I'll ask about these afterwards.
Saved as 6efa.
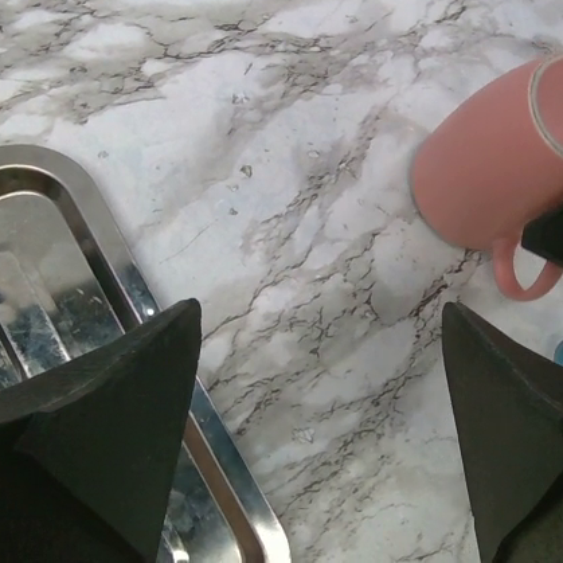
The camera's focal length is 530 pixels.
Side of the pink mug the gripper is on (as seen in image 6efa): left
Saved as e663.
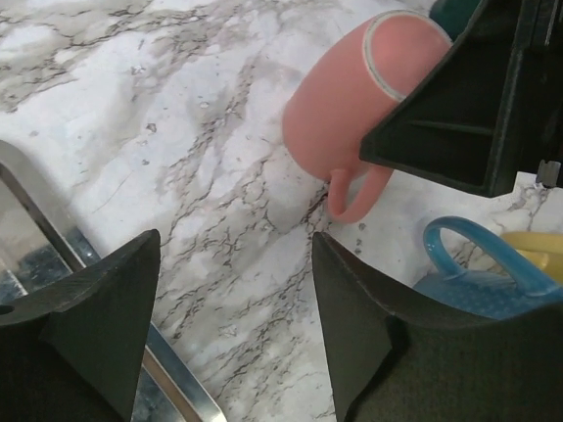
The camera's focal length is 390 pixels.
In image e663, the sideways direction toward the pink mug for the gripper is right.
